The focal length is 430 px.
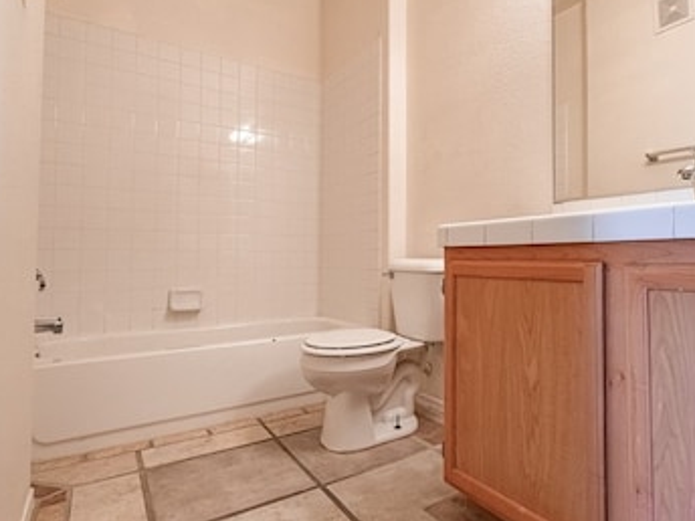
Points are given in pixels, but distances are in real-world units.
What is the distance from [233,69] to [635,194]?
2.25m

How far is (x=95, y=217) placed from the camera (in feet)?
7.79

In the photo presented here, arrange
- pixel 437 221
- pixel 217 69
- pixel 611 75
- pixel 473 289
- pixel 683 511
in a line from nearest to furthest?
pixel 683 511 < pixel 473 289 < pixel 611 75 < pixel 437 221 < pixel 217 69

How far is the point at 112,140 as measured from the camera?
7.85 feet

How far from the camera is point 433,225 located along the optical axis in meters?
2.00

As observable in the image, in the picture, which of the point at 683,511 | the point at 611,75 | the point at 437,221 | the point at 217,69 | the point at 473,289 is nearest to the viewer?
the point at 683,511

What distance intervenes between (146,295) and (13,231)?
144cm

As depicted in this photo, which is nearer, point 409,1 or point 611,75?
point 611,75

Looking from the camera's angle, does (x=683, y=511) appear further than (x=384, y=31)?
No

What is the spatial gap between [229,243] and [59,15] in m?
1.31

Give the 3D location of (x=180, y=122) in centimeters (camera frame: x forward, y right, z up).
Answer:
(250, -85, 75)

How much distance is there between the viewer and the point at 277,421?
2077mm

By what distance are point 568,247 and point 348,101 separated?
1.95 m

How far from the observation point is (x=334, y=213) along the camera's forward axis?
2633 mm

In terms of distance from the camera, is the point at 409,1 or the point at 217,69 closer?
the point at 409,1

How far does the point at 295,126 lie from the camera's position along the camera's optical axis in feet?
9.01

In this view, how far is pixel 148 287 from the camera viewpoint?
2.47 metres

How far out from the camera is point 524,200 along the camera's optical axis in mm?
1528

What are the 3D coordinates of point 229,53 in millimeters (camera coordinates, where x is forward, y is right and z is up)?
(2591, -630, 1193)

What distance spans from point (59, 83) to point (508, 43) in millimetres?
2094

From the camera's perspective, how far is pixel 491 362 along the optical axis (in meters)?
1.01

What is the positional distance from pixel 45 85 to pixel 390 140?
5.32 feet

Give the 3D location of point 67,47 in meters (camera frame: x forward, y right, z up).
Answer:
(2.32, -1.29, 1.03)
